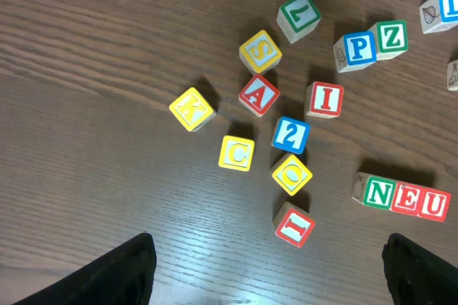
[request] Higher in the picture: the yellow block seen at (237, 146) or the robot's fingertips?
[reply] The yellow block seen at (237, 146).
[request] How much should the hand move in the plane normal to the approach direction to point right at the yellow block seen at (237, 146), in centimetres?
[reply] 2.7 cm to the left, 3.6 cm down.
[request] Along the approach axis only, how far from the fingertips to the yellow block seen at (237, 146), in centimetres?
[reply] Roughly 16.3 cm.
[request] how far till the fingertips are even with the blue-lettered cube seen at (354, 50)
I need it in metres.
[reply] Roughly 0.207 m.
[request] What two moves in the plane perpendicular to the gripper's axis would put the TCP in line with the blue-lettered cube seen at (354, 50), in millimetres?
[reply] 84 mm to the right, 45 mm up.
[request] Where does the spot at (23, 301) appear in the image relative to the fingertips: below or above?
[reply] Below.
